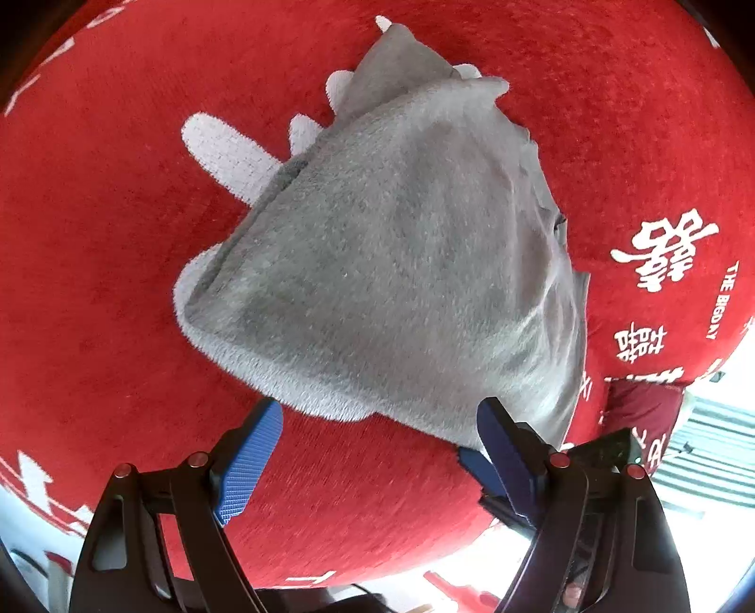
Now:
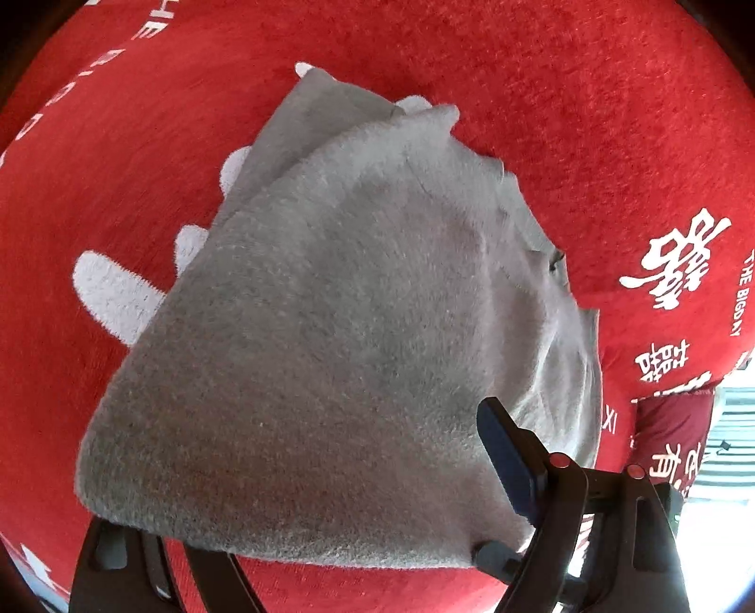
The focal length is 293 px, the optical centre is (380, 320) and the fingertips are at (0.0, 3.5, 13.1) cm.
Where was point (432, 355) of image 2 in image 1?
[479, 253]
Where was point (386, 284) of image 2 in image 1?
[453, 192]
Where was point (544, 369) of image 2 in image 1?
[547, 300]
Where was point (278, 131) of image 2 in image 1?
[376, 65]
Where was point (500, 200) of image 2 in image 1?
[522, 160]
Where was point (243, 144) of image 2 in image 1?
[341, 67]
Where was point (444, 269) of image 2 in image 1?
[487, 195]
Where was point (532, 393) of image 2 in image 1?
[538, 310]
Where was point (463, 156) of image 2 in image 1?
[500, 120]
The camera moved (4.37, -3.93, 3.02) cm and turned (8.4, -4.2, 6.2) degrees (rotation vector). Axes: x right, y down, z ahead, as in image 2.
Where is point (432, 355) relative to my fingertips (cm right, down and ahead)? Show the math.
In image 1: (479, 253)
Lens distortion: too large to triangulate
Depth ≈ 13.2 cm
Right of the camera = (x - centre x) × depth / focal length = (432 - 380) × 13.2 / 293 = 2.3 cm
Down from the camera = (y - centre y) × depth / focal length = (355 - 320) × 13.2 / 293 = 1.6 cm
From the fingertips = (right, down, depth) - fingertips = (2.3, 1.6, 13.2) - (0.0, 3.5, 13.1) = (2.3, -1.9, 0.1) cm
If I closed now, would that point be between the fingertips? maybe
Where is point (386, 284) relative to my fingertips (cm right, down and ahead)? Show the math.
In image 1: (453, 192)
Lens distortion: too large to triangulate
Depth ≈ 12.7 cm
Right of the camera = (x - centre x) × depth / focal length = (386 - 380) × 12.7 / 293 = 0.3 cm
Down from the camera = (y - centre y) × depth / focal length = (284 - 320) × 12.7 / 293 = -1.6 cm
From the fingertips = (right, down, depth) - fingertips = (0.3, -1.6, 12.7) - (0.0, 3.5, 13.1) = (0.3, -5.1, -0.4) cm
If I closed now, would that point be between the fingertips? no
